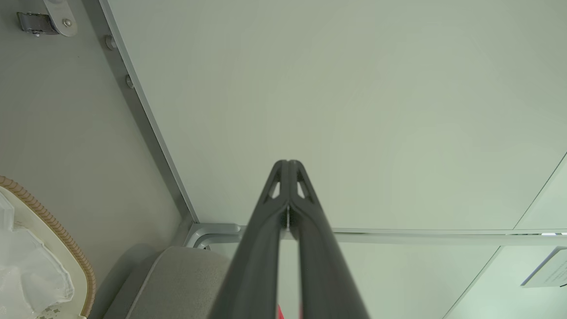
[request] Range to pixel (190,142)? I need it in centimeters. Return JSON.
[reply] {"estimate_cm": 68.2}
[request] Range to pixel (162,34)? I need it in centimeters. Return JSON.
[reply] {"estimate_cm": 51.5}
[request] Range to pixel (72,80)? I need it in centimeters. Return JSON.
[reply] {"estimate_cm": 48.8}
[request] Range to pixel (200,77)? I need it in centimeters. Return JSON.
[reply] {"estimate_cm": 56.6}
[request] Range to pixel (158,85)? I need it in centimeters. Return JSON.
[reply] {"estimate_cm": 58.8}
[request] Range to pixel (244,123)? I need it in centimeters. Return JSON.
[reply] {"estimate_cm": 63.2}
